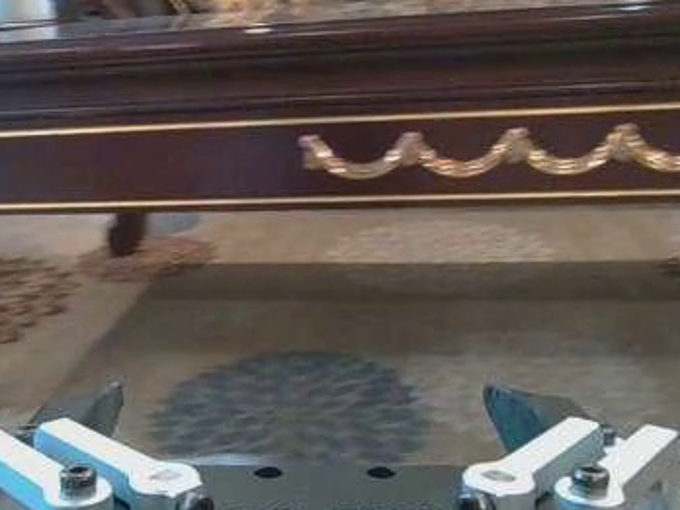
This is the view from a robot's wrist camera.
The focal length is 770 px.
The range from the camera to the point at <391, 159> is eighty-six centimetres.
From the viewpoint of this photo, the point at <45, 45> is eighty-three centimetres away.
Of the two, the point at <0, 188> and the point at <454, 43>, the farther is the point at <0, 188>.
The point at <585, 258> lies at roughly one hundred fifty-seven centimetres from the camera.
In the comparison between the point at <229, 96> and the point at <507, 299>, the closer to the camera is the point at <229, 96>.
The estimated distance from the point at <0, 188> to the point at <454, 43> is fifty-seven centimetres.
